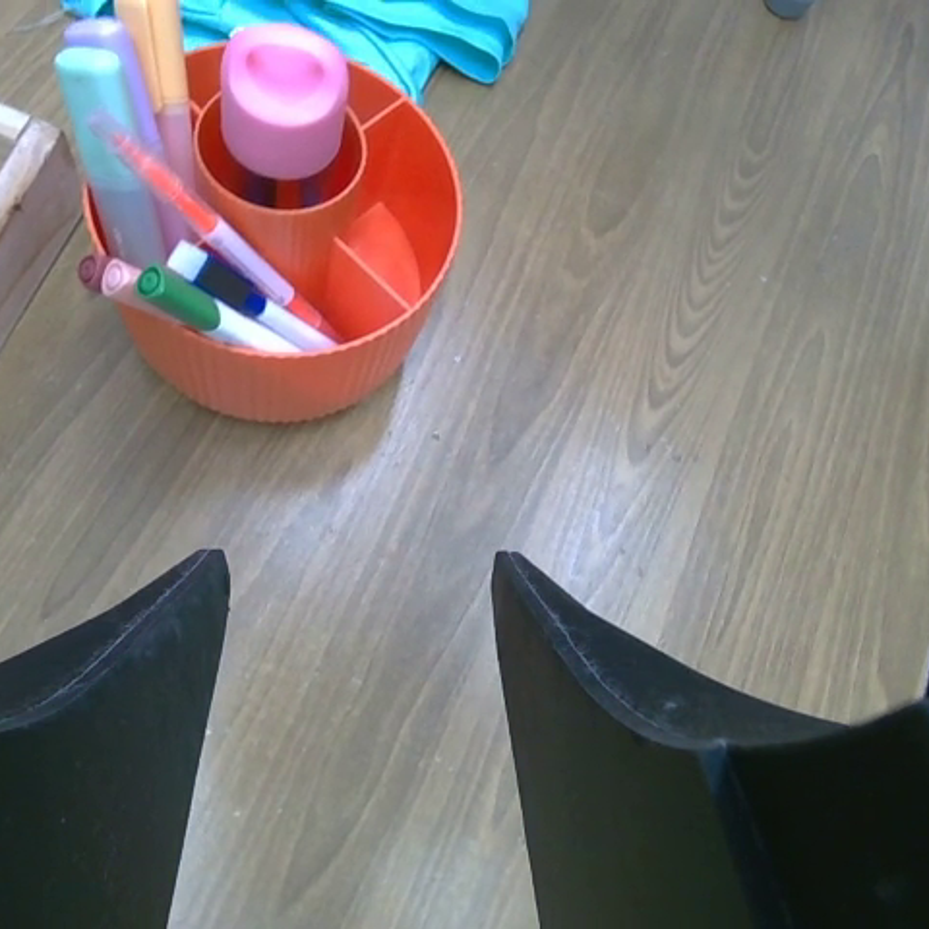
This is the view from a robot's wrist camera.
The teal cloth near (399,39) or the pink bottle — which is the hand nearer to?
=> the pink bottle
